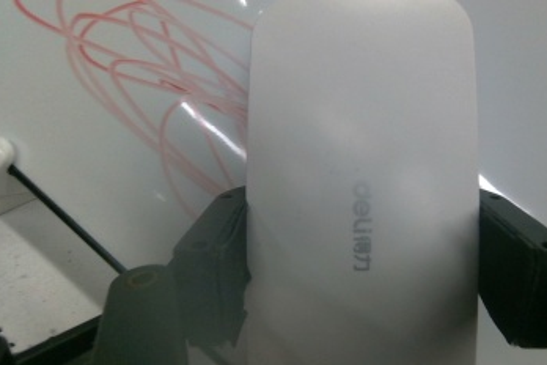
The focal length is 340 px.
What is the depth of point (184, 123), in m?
0.12
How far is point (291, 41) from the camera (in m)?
0.09
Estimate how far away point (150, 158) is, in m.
0.12
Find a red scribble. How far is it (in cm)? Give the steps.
Location: (110, 71)
Edges: (107, 108), (197, 33)
Size in the image = sqrt((197 - 107)^2 + (108 - 33)^2) = 117 px
Actual size ≈ 4.2 cm
Distance = focal length * actual size / size in the image = 340 * 4.2 / 117 = 12.2 cm
